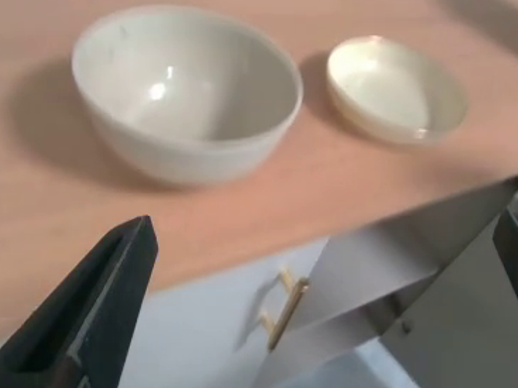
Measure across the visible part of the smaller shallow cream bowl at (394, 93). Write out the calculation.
Physical span ≈ 13.9 cm
Edges: (328, 60), (457, 125)
Apparent span = sqrt((457 - 328)^2 + (125 - 60)^2) = 144 px
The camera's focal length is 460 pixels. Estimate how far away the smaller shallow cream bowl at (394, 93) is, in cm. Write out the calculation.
Depth = focal length * physical span / apparent span = 460 * 13.9 / 144 = 44.4 cm
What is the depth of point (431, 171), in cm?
43.3
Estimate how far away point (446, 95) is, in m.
0.471
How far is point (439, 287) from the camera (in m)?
0.869
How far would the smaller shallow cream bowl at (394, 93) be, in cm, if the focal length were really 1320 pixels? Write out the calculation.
Depth = focal length * physical span / apparent span = 1320 * 13.9 / 144 = 127.4 cm
